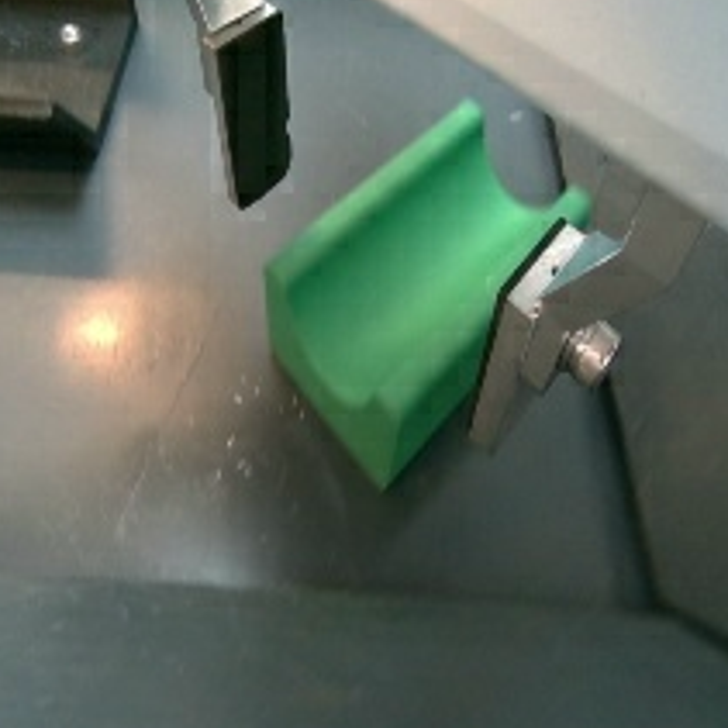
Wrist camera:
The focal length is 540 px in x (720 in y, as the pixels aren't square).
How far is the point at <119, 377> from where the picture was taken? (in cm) 18.4 cm.
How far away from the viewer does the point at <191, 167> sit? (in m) 0.233 m.
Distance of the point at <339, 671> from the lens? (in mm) 122 mm.
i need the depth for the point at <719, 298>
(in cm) 17.4 cm.
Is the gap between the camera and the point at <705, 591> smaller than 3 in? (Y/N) N.
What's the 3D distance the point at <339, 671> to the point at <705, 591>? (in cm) 10.4 cm.
